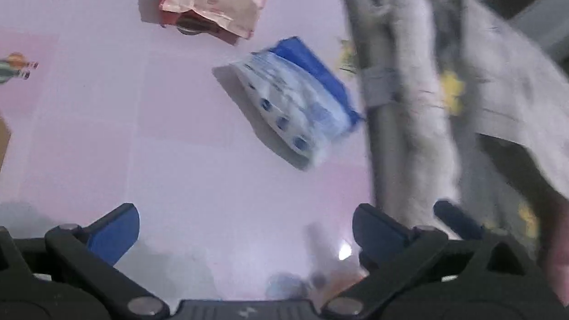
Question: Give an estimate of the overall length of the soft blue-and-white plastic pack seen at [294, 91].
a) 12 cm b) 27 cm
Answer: a)

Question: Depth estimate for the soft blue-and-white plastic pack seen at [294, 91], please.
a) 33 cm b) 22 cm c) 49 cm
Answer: a)

